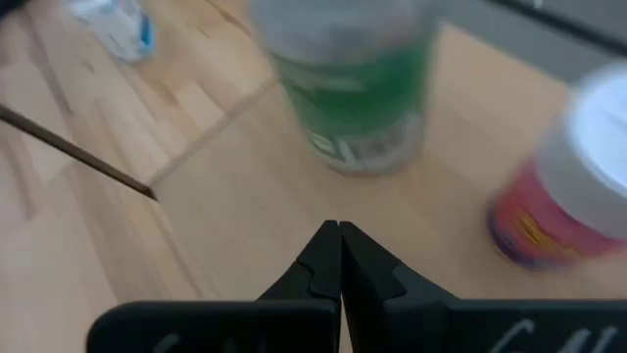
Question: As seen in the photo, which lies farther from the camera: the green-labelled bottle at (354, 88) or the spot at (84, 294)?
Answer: the spot at (84, 294)

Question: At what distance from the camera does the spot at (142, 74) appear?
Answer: about 30.9 cm

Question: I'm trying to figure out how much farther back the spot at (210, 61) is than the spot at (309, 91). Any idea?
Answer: about 19.0 cm

